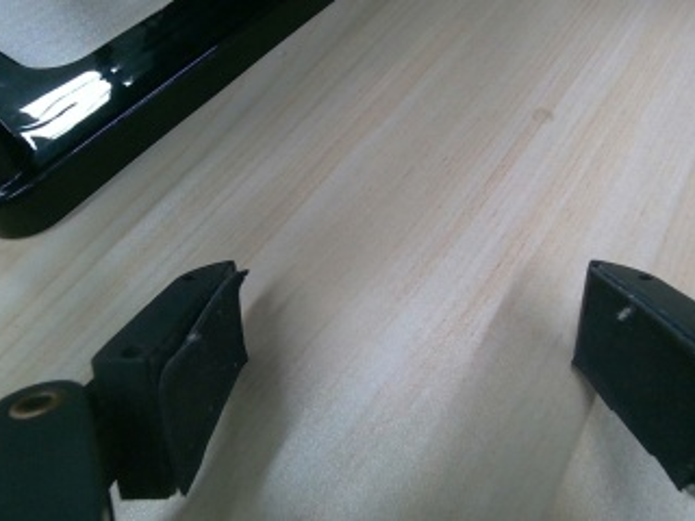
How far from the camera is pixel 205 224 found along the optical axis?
12.2 centimetres

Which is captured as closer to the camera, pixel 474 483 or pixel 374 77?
pixel 474 483

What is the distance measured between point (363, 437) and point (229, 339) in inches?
1.35

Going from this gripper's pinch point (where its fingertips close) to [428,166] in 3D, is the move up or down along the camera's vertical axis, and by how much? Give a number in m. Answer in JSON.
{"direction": "up", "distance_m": 0.034}

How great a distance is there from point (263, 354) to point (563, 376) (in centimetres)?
6.6

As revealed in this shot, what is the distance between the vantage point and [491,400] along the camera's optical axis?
9.9 cm

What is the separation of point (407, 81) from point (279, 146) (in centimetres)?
4.6

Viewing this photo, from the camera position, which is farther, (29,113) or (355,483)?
(29,113)

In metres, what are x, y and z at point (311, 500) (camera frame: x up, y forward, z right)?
(-0.046, 0.090, -0.007)

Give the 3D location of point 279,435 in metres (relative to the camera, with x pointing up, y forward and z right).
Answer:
(-0.036, 0.097, -0.014)

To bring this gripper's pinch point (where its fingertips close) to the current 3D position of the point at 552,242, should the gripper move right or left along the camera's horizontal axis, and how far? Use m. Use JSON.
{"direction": "right", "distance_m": 0.038}

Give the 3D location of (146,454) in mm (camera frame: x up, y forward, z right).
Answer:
(-26, 65, -27)

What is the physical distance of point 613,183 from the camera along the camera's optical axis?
0.13m

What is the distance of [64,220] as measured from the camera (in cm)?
12.3

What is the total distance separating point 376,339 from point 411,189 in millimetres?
43

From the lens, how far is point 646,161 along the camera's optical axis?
5.11 inches

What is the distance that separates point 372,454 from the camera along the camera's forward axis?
0.09 metres

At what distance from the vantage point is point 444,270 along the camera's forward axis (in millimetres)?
114

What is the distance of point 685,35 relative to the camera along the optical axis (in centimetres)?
15.7

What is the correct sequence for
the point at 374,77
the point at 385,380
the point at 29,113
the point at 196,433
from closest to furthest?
the point at 196,433 → the point at 385,380 → the point at 29,113 → the point at 374,77

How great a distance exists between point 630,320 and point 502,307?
0.132 feet

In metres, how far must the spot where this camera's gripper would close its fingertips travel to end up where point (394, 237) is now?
0.01

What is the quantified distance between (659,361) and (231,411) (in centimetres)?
7.8

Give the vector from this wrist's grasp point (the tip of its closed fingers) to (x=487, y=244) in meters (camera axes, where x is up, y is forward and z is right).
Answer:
(0.012, 0.004, 0.021)

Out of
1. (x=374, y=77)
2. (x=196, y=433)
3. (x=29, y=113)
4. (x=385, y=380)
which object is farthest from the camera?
(x=374, y=77)

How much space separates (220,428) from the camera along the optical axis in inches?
3.84

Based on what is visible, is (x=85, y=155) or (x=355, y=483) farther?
(x=85, y=155)
